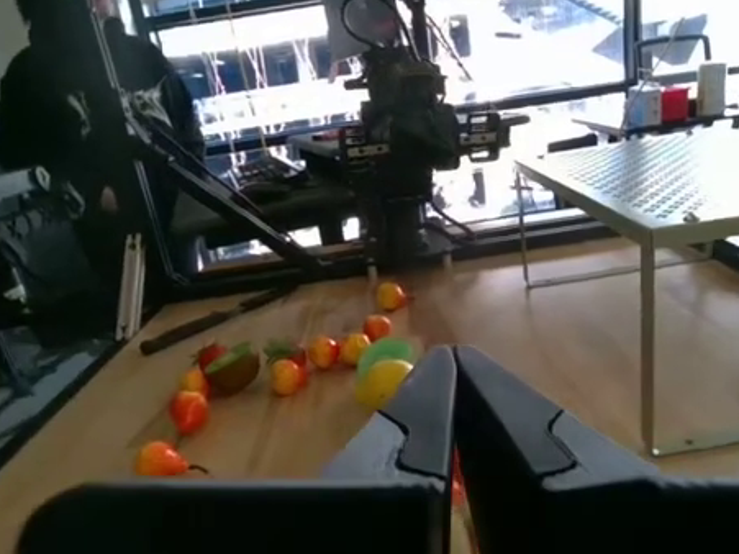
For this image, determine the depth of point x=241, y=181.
Approximately 126.4 cm
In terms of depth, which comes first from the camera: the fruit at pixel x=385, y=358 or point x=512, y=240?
The fruit at pixel x=385, y=358
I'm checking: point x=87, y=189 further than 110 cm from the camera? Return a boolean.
False
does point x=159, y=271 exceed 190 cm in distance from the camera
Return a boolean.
False
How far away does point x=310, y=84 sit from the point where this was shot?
Approximately 356.6 cm
